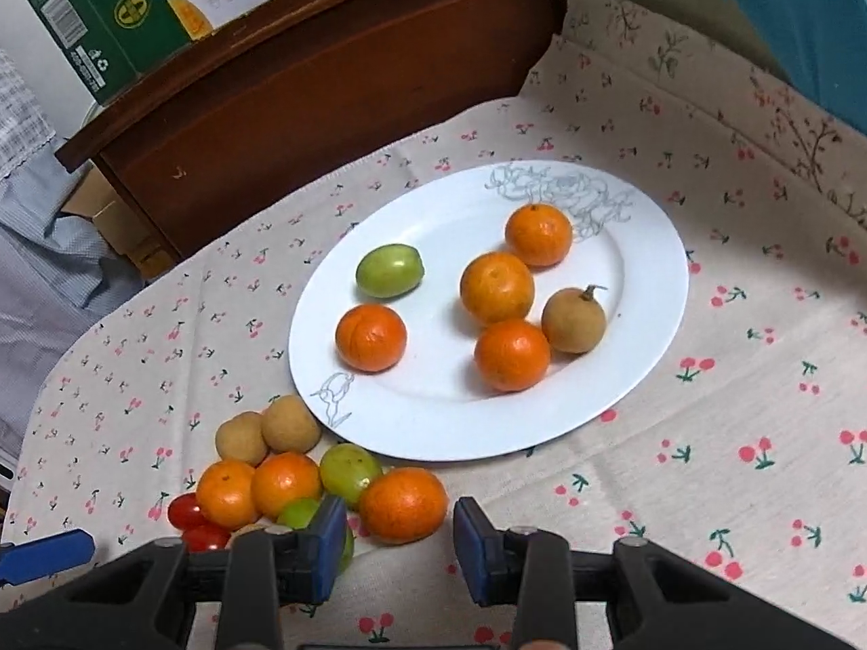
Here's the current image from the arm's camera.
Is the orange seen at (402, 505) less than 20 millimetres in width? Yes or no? No
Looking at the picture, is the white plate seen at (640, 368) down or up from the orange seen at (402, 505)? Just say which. up
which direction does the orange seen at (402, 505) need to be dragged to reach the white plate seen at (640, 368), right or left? right
